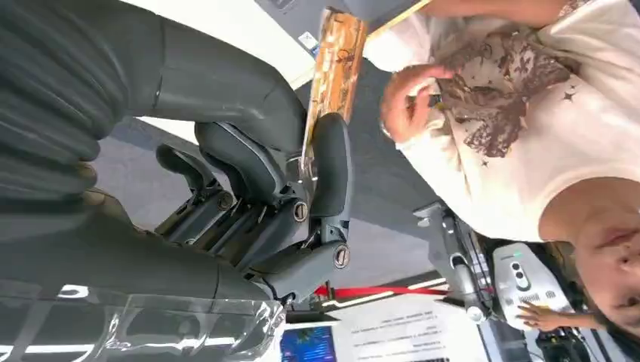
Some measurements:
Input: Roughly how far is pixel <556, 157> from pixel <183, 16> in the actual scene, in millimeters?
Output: approximately 562 millimeters
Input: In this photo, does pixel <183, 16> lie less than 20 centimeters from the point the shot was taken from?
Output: no
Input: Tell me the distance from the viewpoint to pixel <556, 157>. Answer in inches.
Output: approximately 19.7 inches
